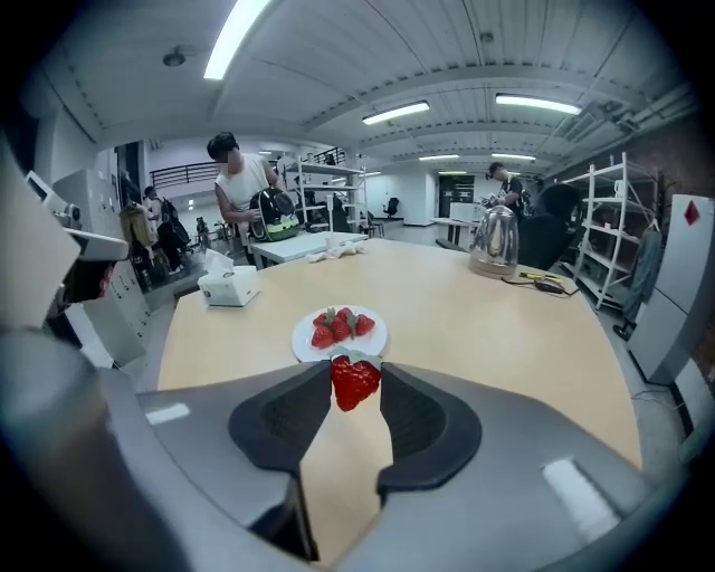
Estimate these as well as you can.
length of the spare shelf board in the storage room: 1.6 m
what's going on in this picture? a gripper is holding a strawberry over a wooden table with a plate of strawberries, a tissue box and a metal kettle, while people stand around in the room behind.
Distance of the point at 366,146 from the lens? 3.94 m
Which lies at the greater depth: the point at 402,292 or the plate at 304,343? The point at 402,292
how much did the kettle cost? i can't tell the price from a photo.
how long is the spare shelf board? the spare shelf board is 1.6 m long.
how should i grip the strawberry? gently, so it doesn't get squashed
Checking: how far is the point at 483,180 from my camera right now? 4.13 m
